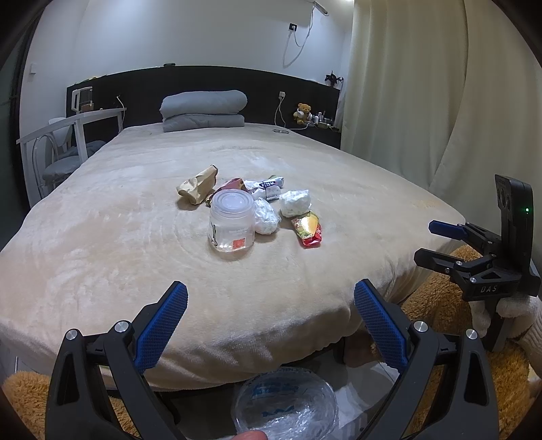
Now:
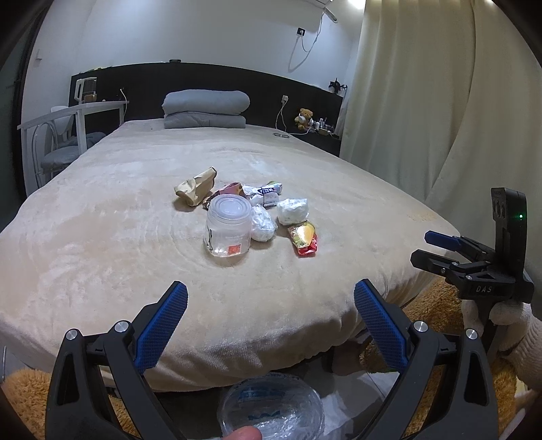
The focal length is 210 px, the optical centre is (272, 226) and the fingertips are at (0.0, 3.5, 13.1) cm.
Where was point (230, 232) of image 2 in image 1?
[234, 226]
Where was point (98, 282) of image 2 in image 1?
[105, 284]
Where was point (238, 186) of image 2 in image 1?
[240, 181]
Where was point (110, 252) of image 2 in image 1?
[115, 254]
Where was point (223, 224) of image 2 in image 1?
[226, 219]
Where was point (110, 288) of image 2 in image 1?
[117, 289]
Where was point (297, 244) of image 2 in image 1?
[301, 235]
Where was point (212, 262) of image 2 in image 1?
[218, 257]
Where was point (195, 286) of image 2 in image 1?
[201, 283]
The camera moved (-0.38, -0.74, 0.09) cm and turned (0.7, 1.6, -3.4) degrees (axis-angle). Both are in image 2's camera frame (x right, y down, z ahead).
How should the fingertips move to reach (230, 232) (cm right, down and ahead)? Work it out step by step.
Same point in image 1: (234, 226)
Lens distortion: small
Corrected for the turn = (234, 226) rotated by (-0.7, -1.6, 3.4) degrees = (228, 226)
Disparity in y = 226 − 232 = -6 px, too small to triangulate
Depth ≈ 27.2 cm
Right of the camera = (x − centre x) × depth ÷ focal length = (230 − 272) × 27.2 ÷ 210 = -5.4 cm
Down from the camera = (y − centre y) × depth ÷ focal length = (232 − 226) × 27.2 ÷ 210 = 0.8 cm
Offset = (right, down, depth) − fingertips = (-5.4, 0.8, 27.2) − (0.0, 3.5, 13.1) = (-5.4, -2.7, 14.1) cm
If I closed now, would that point be between the fingertips? no
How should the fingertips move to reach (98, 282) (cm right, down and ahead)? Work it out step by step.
Same point in image 1: (105, 284)
Lens distortion: too large to triangulate
Depth ≈ 19.0 cm
Right of the camera ≈ -21.9 cm
Down from the camera ≈ 7.1 cm
Offset = (right, down, depth) − fingertips = (-21.9, 7.1, 19.0) − (0.0, 3.5, 13.1) = (-21.9, 3.6, 5.9) cm
If I closed now, would that point be between the fingertips? no
